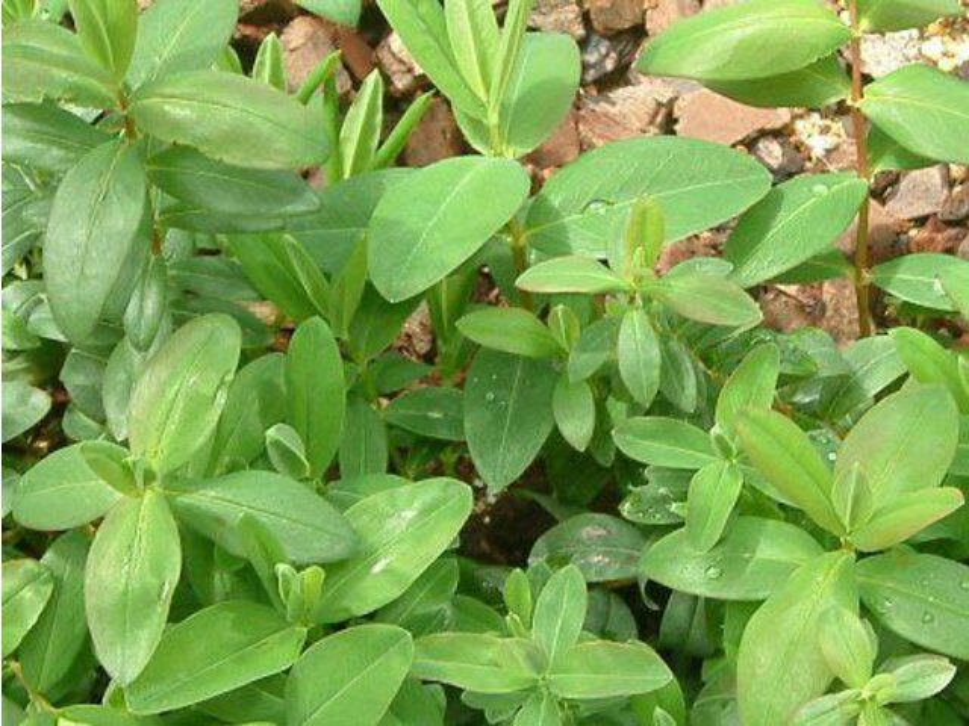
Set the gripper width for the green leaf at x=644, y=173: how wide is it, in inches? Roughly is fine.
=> About 1 inch.
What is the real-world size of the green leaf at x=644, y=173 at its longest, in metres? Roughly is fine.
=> About 0.07 metres.
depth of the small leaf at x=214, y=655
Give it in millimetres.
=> About 645 millimetres.
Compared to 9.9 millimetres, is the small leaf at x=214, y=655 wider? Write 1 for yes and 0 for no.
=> 1
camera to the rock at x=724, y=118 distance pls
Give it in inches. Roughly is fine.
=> About 34 inches.
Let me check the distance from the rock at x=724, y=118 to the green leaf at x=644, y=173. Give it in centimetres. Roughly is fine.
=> About 15 centimetres.
